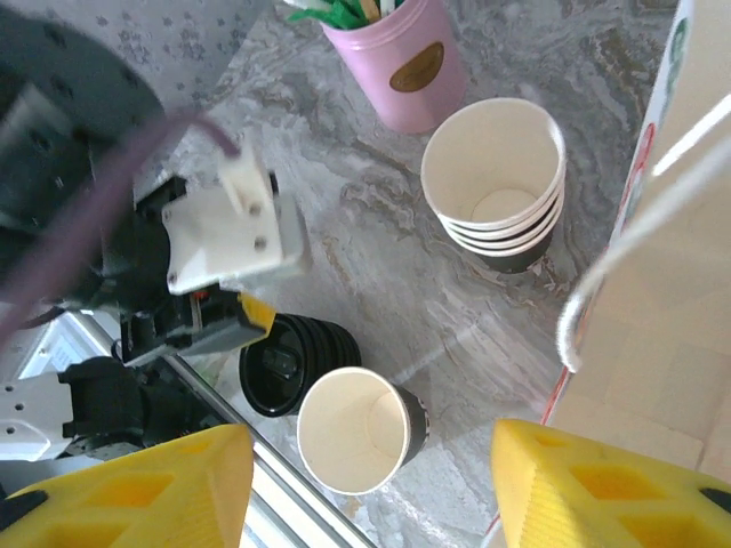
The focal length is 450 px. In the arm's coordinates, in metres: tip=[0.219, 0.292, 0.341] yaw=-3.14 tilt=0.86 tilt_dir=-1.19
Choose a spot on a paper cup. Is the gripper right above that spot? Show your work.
Paper cup: at (361, 425)
Spot straight below the gripper: (527, 432)
Error right in the picture ≈ -0.146 m
Error up in the picture ≈ 0.010 m
Picture right, in the arm's axes = (cos(yaw), sin(yaw)) = (cos(-3.14), sin(-3.14)) = (-1.000, -0.002)
Picture up, in the arm's axes = (-sin(yaw), cos(yaw)) = (0.002, -1.000)
Move = error right × picture right + error up × picture up = -0.146 × (-1.000, -0.002) + 0.010 × (0.002, -1.000) = (0.146, -0.010) m
Target = tip + move = (0.219, 0.292) + (0.146, -0.010) = (0.365, 0.282) m
Length of the move = √(0.146² + (-0.010)²) = 0.146 m
Lined up (within 0.02 m)? 0.146 ≥ 0.02, so no
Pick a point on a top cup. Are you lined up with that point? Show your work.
Top cup: at (493, 164)
Spot straight below the gripper: (527, 432)
Error right in the picture ≈ 0.011 m, ignoring height (the point only appears left of the landing spot because of the viewpoint)
Error up in the picture ≈ 0.196 m
Picture right, in the arm's axes = (cos(yaw), sin(yaw)) = (cos(-3.14), sin(-3.14)) = (-1.000, -0.002)
Picture up, in the arm's axes = (-sin(yaw), cos(yaw)) = (0.002, -1.000)
Move = error right × picture right + error up × picture up = 0.011 × (-1.000, -0.002) + 0.196 × (0.002, -1.000) = (-0.011, -0.196) m
Target = tip + move = (0.219, 0.292) + (-0.011, -0.196) = (0.208, 0.096) m
Length of the move = √((-0.011)² + (-0.196)²) = 0.196 m
Lined up (within 0.02 m)? 0.196 ≥ 0.02, so no
